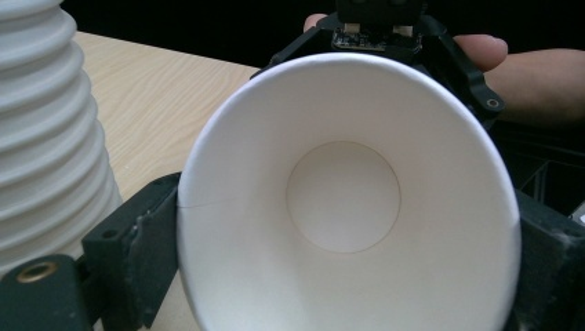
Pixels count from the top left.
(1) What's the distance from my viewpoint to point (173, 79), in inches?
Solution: About 17.0 in.
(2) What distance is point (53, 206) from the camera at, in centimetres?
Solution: Somewhere near 11.5 cm.
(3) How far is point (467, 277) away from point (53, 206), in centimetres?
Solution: About 14.3 cm apart.
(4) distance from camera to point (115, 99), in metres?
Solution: About 0.370 m.
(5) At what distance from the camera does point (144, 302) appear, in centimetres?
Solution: The camera is 6.6 cm from point (144, 302).
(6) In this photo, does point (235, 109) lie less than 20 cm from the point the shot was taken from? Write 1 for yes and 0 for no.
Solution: 1
